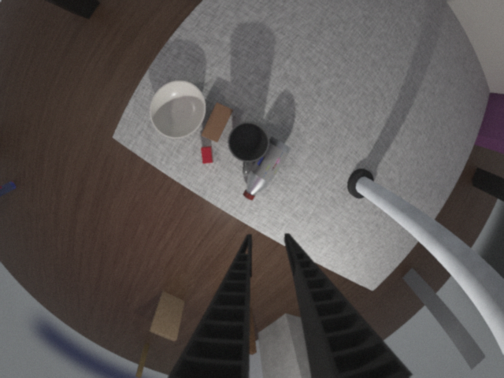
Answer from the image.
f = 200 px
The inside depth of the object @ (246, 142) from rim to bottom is 9.3 cm.
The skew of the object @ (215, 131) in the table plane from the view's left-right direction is 63 deg.
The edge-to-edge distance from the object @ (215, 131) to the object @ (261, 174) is 10.2 cm.
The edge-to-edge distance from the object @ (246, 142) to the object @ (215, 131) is 2.2 cm.
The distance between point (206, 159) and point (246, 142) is 10.3 cm.
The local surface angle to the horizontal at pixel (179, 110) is 0 deg.
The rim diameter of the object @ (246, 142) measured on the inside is 7.7 cm.
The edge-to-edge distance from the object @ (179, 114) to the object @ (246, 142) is 6.9 cm.
